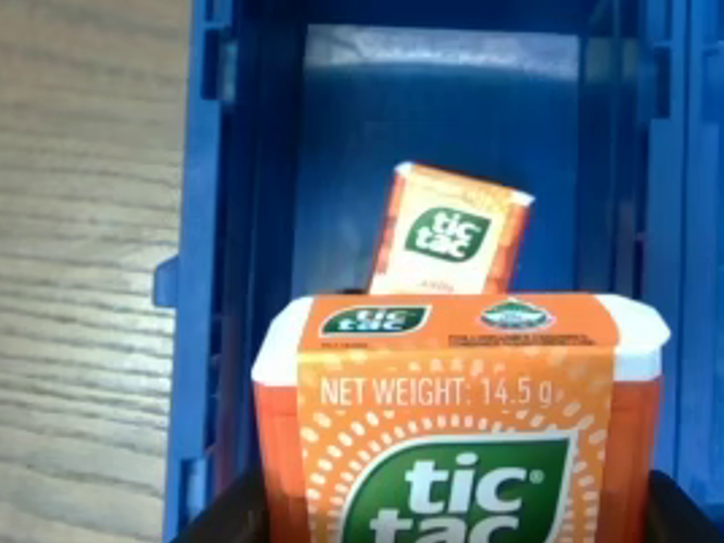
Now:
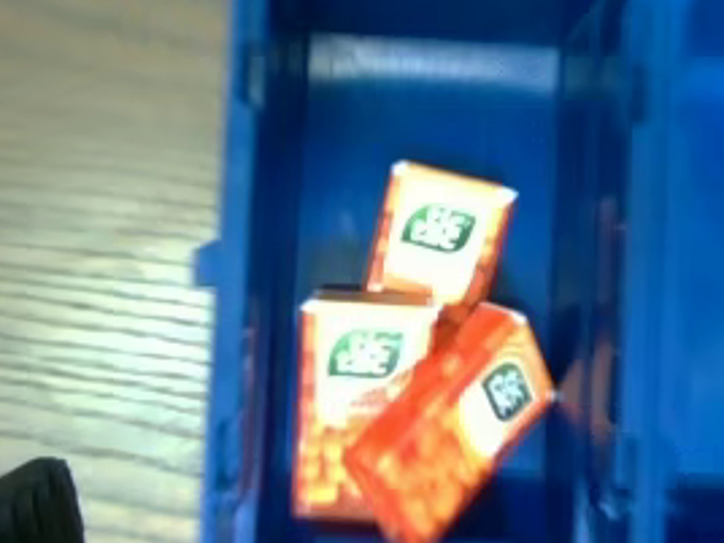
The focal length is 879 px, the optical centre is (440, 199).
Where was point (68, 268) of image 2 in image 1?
[51, 279]
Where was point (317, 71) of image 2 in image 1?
[314, 63]
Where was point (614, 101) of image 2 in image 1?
[635, 89]
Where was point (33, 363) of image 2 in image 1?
[14, 380]
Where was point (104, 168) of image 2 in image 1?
[87, 171]
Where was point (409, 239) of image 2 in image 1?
[414, 247]
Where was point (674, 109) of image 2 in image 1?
[701, 99]
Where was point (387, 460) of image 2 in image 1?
hidden
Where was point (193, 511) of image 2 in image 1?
hidden
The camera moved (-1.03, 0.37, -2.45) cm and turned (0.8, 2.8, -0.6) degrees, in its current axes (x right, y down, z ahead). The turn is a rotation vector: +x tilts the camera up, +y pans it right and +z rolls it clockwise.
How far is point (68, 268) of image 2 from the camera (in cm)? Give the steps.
Same point in image 1: (51, 279)
Lens distortion: small
Without the rotation = (51, 279) rotated by (-0.8, -2.8, 0.6) degrees = (-3, 289)
Shift in x = -3 - 68 = -71 px
Pixels from centre = -3 - 440 = -443 px
Depth = (focal length * move right - pixels from centre * move ahead) / shift = (879 * (-1.03) - (-443) * (-2.45)) / (-71) = (-905.37 - 1085.35) / (-71) = -1990.72 / (-71) = 28.0 cm
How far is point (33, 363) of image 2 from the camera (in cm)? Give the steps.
Same point in image 1: (14, 380)
Lens distortion: small
Without the rotation = (14, 380) rotated by (-0.8, -2.8, 0.6) degrees = (-44, 393)
Shift in x = -44 - 33 = -77 px
Pixels from centre = -44 - 440 = -484 px
Depth = (focal length * move right - pixels from centre * move ahead) / shift = (879 * (-1.03) - (-484) * (-2.45)) / (-77) = (-905.37 - 1185.8) / (-77) = -2091.17 / (-77) = 27.2 cm
